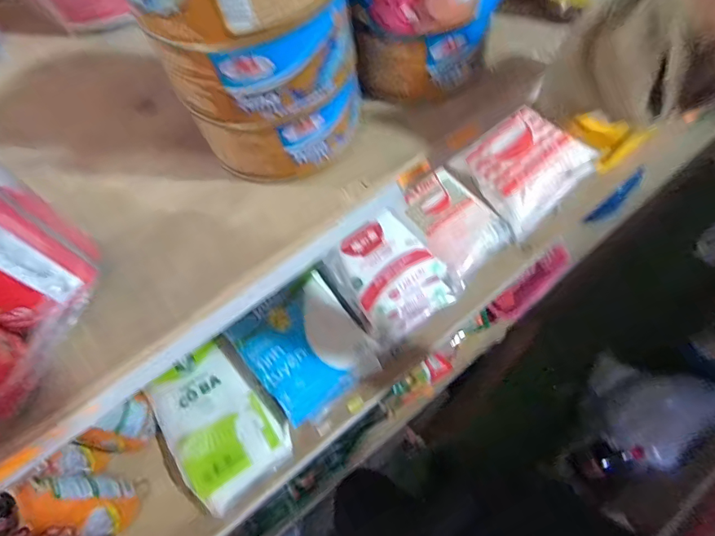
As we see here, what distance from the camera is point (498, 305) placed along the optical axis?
989 millimetres

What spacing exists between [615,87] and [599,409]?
3.911 feet

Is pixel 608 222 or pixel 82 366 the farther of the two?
pixel 608 222

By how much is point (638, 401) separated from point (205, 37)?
1.285 metres

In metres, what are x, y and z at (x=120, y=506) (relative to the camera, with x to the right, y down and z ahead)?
(-0.271, 0.274, 0.542)

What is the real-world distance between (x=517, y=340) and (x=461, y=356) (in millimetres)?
383

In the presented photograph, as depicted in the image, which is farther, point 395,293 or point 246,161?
point 395,293

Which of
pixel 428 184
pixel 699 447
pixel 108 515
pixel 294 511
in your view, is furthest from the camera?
pixel 699 447

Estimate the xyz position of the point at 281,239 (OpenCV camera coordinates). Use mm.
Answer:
(-35, -14, 219)

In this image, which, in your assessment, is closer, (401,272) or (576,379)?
(401,272)

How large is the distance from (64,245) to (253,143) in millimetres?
89

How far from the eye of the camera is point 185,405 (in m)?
0.578

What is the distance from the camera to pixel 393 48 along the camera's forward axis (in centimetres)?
22.0

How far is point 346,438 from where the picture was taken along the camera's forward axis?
0.889 m

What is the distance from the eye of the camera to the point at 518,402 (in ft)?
4.045

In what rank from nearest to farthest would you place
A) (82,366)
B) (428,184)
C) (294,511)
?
(82,366) → (428,184) → (294,511)

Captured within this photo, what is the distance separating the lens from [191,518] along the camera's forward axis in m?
0.595

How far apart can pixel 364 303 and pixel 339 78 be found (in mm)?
380

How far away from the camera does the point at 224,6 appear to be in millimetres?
151

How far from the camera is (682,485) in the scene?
1.014 metres

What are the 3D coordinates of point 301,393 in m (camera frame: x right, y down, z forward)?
(-0.064, 0.147, 0.539)

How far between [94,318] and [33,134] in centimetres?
13.4

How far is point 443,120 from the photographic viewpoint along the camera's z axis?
10.00 inches
